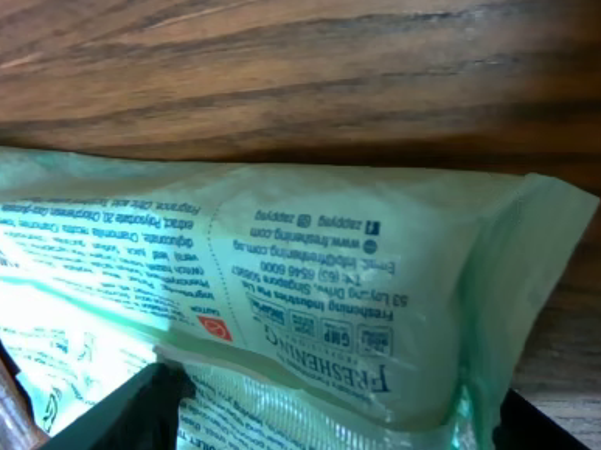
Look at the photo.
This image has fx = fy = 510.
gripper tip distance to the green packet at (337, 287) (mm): 35
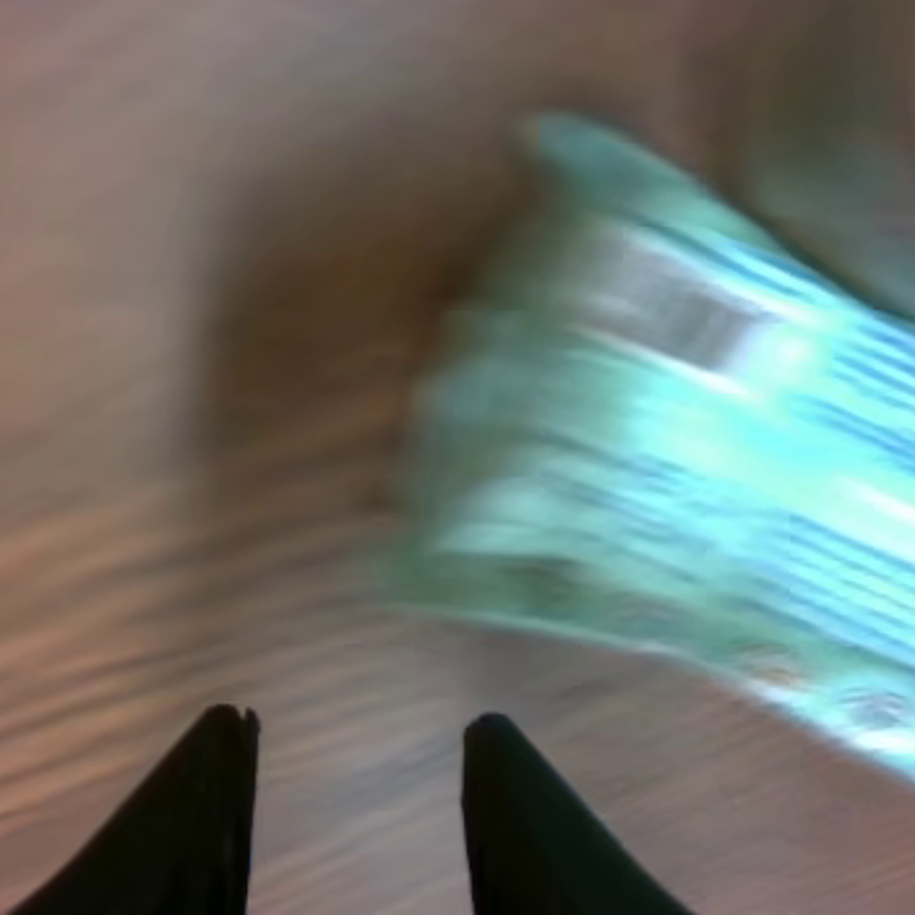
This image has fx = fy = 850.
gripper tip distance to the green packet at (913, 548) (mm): 106
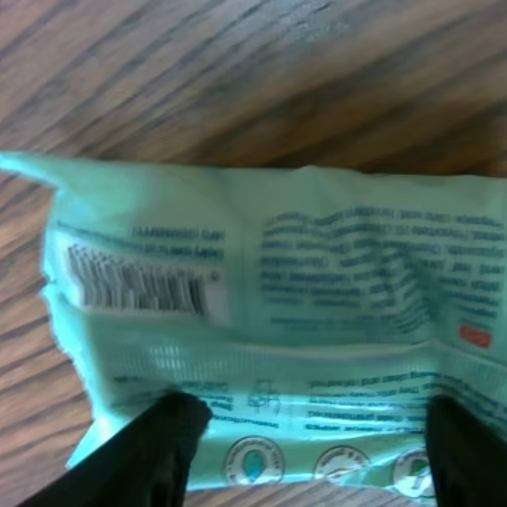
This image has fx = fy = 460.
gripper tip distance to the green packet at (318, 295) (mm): 31
